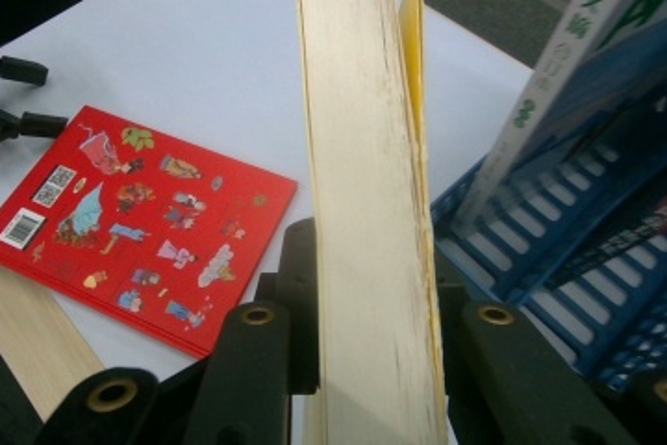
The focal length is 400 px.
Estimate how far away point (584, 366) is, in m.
0.313
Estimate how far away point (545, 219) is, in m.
0.364
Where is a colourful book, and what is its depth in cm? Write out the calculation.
Position in the image: (136, 221)
Edge pixels: (91, 307), (170, 138)
Apparent span = √((170 - 91)² + (307 - 138)²) = 187 px
Physical span ≈ 17.1 cm
Distance = focal length · physical span / apparent span = 400 · 17.1 / 187 = 36.6 cm
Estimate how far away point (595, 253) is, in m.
0.266
